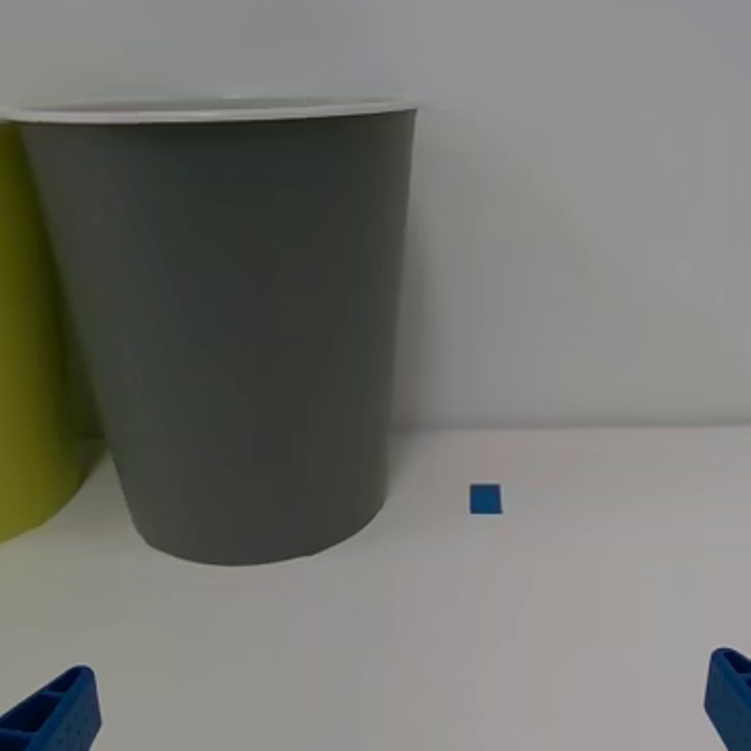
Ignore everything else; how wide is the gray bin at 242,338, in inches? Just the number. 6.6
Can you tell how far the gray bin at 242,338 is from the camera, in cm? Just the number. 38.5
